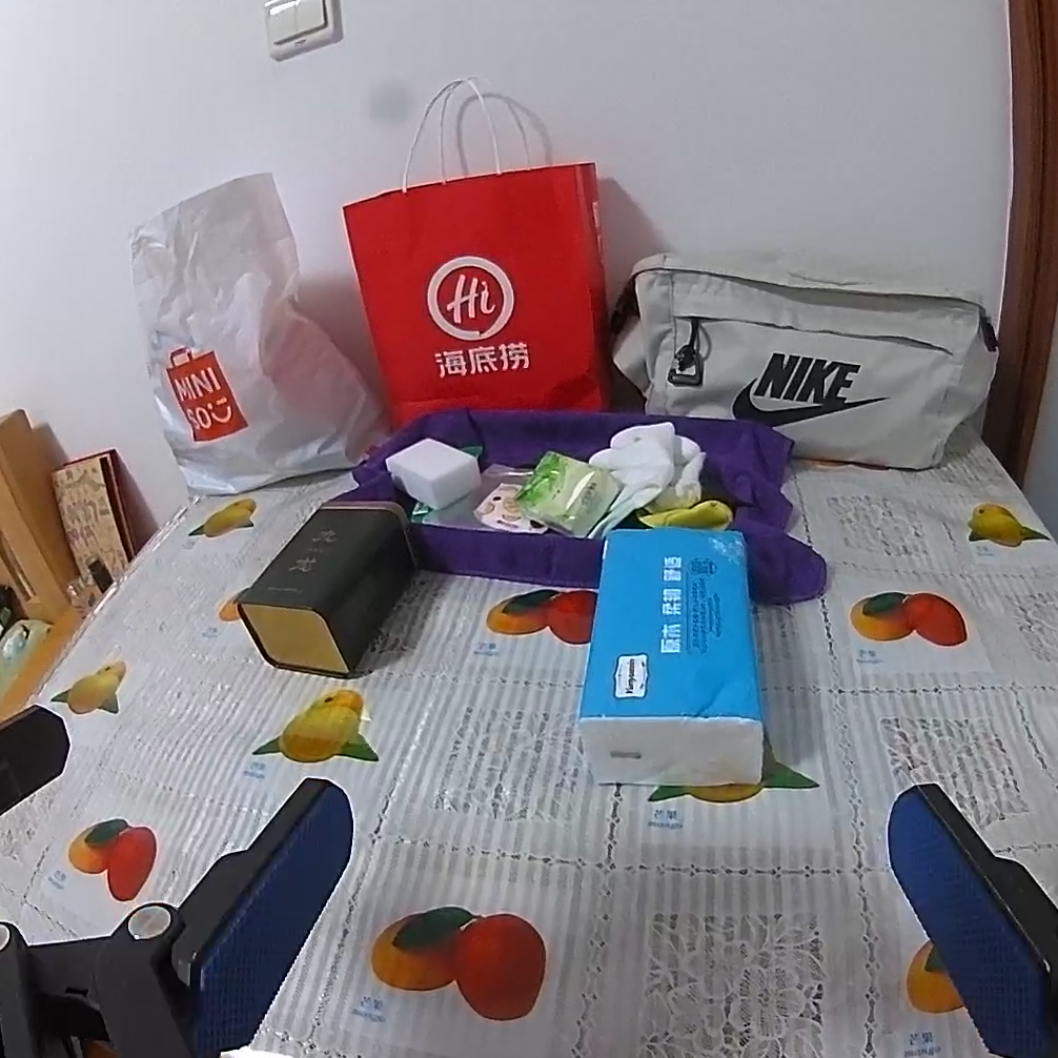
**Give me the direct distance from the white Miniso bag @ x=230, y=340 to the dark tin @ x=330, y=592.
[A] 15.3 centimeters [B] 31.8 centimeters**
B

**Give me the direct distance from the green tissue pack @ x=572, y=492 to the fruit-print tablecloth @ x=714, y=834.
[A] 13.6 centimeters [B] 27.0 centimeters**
B

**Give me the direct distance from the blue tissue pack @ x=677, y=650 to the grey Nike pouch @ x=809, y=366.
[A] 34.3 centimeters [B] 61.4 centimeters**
A

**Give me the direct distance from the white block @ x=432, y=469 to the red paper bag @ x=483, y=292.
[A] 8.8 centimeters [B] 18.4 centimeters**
B

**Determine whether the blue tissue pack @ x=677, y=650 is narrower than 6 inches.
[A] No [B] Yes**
B

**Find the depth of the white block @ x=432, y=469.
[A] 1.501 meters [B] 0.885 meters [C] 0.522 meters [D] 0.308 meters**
C

